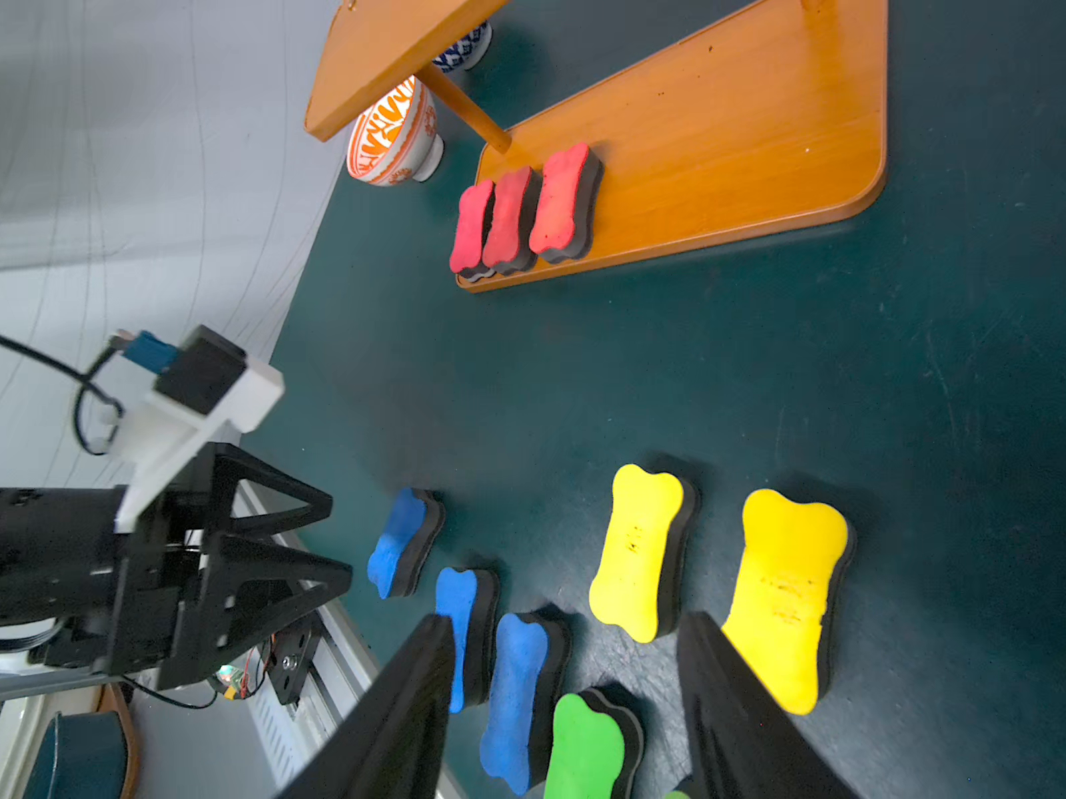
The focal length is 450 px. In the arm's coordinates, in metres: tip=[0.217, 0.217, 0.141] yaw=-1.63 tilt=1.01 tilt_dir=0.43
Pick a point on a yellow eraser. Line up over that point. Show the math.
Yellow eraser: pixel (785, 594)
Where the gripper would land: (733, 623)
Offset right in the image ≈ 0.020 m
Offset up in the image ≈ 0.011 m
Image right, in the arm's axes = (cos(yaw), sin(yaw)) = (cos(-1.63), sin(-1.63)) = (-0.059, -0.998)
Image up, in the arm's axes = (-sin(yaw), cos(yaw)) = (0.998, -0.059)
Move = offset right · image right + offset up · image up = 0.020 · (-0.059, -0.998) + 0.011 · (0.998, -0.059) = (0.010, -0.021) m
Goal = tip + move = (0.217, 0.217) + (0.010, -0.021) = (0.227, 0.196) m
Distance to move = √(0.010² + (-0.021)²) = 0.023 m
Lined up before moving (within 0.02 m)? 0.023 ≥ 0.02, so no
